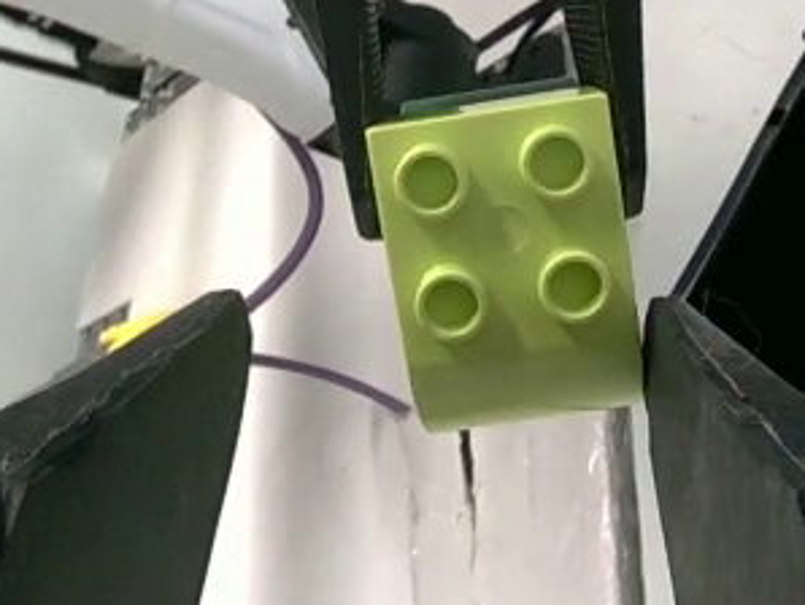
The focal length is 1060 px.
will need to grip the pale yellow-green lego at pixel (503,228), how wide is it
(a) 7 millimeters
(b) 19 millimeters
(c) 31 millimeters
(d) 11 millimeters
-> c
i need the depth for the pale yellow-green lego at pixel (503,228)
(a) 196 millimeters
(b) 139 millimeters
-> b
